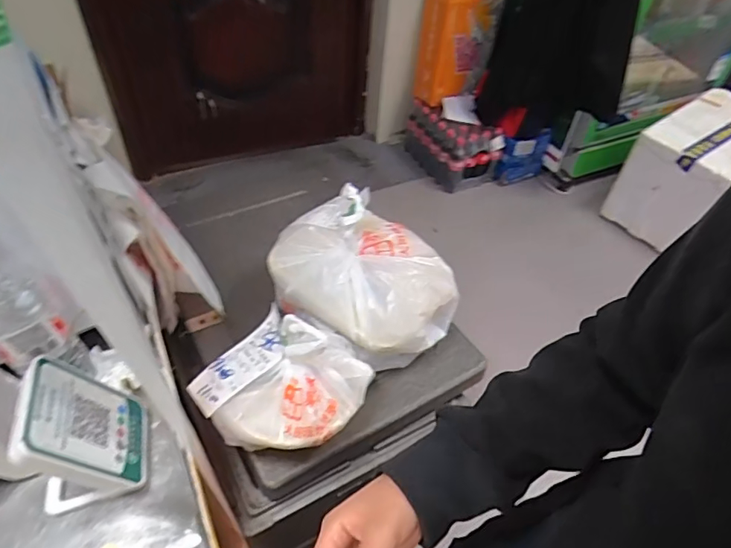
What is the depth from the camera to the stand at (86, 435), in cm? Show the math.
Opposite edges: (49, 356), (49, 515)
Physical size parallel to the image plane ≈ 15.4 cm
Apparent size = 515 - 356 = 159 px
Focal length ≈ 510 px
Depth = focal length × physical size / apparent size = 510 × 15.4 / 159 = 49.4 cm
